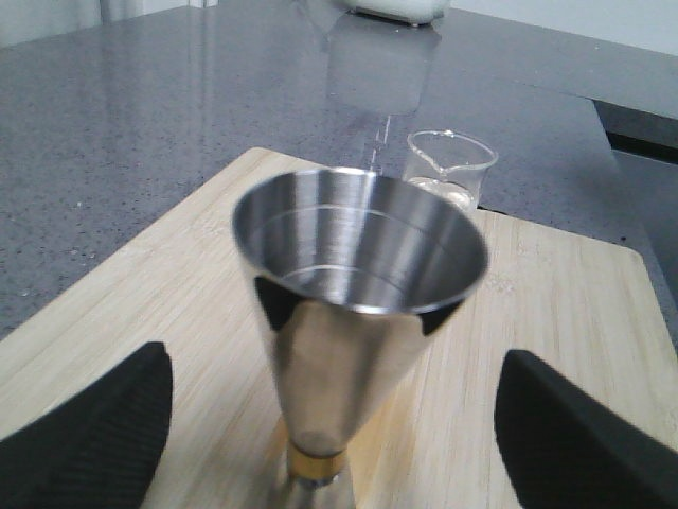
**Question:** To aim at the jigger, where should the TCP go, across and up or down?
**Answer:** Right: 0.5 centimetres; up: 2.3 centimetres

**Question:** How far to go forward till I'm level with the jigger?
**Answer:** 1.6 centimetres

